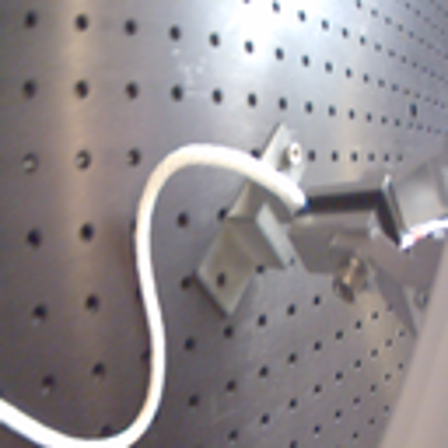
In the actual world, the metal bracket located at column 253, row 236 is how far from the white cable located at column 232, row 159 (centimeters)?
5.7
